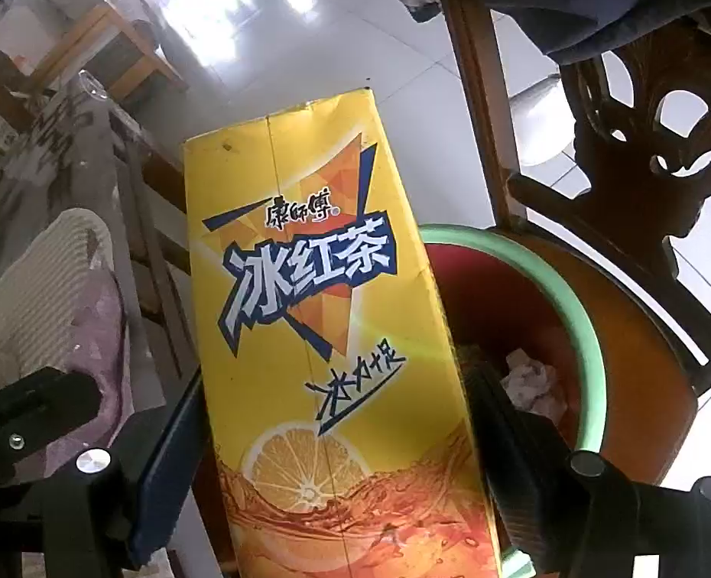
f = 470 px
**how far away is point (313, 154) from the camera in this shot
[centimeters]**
About 11.3 cm.

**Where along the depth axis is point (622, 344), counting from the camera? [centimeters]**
Its depth is about 44.4 cm.

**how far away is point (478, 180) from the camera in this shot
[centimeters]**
It's about 110.2 cm away.

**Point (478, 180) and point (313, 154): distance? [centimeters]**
106.2 cm

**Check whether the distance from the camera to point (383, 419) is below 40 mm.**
No.

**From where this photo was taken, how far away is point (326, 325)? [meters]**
Roughly 0.102 m.

